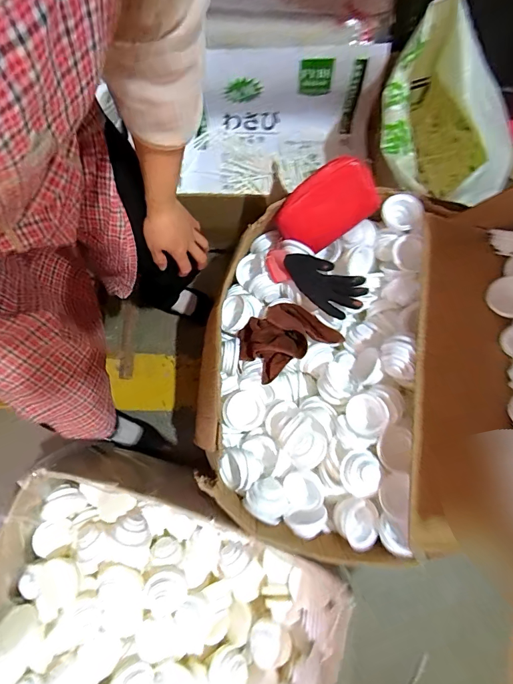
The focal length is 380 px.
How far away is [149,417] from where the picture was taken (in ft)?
3.299

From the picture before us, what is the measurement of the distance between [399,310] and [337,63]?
70.7 centimetres

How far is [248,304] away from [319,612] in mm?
579

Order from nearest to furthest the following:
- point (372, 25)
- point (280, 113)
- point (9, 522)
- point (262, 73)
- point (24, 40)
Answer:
point (24, 40) < point (9, 522) < point (372, 25) < point (262, 73) < point (280, 113)

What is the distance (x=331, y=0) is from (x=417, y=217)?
63.7cm

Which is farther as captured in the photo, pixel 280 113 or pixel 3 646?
pixel 280 113

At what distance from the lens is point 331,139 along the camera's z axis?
113.3 cm

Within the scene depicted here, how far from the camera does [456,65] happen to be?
795mm

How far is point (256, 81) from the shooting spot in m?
1.034

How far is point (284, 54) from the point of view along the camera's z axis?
1.006 m

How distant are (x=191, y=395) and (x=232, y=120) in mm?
826

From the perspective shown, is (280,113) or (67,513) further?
(280,113)

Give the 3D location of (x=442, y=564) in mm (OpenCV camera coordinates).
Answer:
(470, 562, 963)

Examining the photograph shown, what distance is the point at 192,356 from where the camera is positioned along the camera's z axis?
1.032 meters

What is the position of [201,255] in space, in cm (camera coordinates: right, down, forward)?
(-9.3, -14.6, 64.3)

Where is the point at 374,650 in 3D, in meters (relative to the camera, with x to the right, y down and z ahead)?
(0.309, 0.810, 0.999)

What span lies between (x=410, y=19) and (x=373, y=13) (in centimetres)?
10.9

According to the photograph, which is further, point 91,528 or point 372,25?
point 372,25

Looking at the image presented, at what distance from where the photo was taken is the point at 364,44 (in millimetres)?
945

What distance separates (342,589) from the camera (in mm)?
619

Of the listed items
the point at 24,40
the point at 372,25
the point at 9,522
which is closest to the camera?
the point at 24,40

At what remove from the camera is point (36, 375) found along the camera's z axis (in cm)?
51.6

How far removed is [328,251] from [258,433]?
408mm
